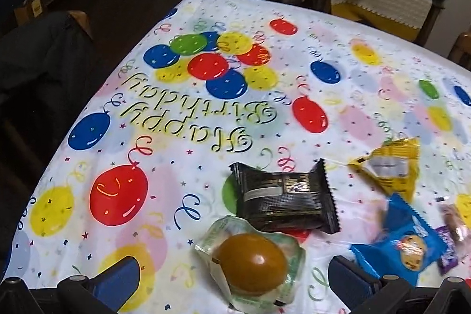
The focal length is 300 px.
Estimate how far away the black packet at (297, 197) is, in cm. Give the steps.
Physical size ≈ 6.8 cm
Edge pixels: (237, 200), (331, 196)
Size in the image = √((331 - 237)² + (200 - 196)²) = 94 px
Depth = focal length × physical size / size in the image = 300 × 6.8 / 94 = 21.7 cm
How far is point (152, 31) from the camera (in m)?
0.336
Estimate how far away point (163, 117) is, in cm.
25.7
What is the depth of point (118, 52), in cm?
149.0
